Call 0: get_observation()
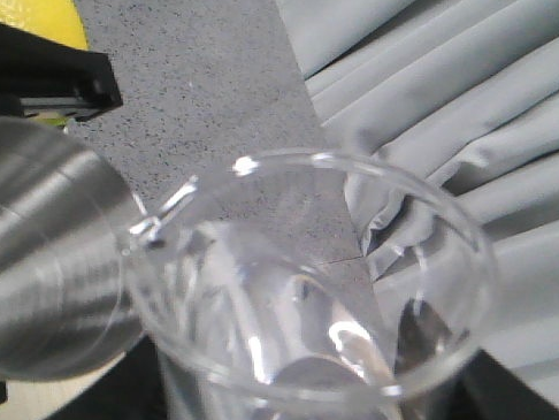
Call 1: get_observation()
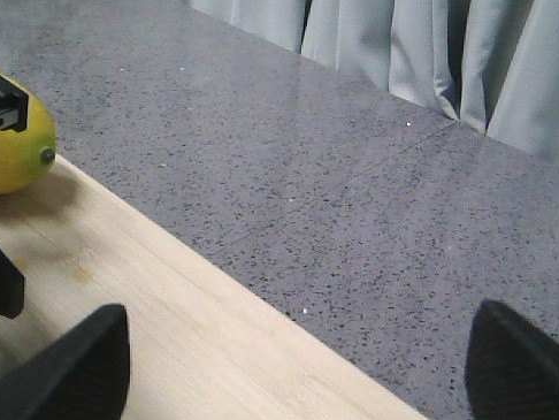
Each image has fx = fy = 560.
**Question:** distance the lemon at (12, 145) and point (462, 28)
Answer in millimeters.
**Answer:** Around 379 mm, point to point.

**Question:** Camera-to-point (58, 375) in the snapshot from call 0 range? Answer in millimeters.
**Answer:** It's 101 mm away.

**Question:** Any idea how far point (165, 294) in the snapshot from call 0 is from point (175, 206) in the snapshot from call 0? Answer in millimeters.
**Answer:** Close to 22 mm.

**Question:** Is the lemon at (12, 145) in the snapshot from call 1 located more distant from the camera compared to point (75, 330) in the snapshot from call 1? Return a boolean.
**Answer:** True

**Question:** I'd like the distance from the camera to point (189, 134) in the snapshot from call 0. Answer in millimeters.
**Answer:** Approximately 407 mm.

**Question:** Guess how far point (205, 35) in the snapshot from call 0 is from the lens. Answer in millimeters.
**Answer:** Somewhere near 475 mm.

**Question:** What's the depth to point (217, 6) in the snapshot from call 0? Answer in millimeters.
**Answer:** The camera is 513 mm from point (217, 6) in the snapshot from call 0.

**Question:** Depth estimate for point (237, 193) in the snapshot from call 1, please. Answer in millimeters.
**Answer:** That's 375 mm.

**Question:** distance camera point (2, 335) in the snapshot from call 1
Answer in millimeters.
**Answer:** Around 235 mm.

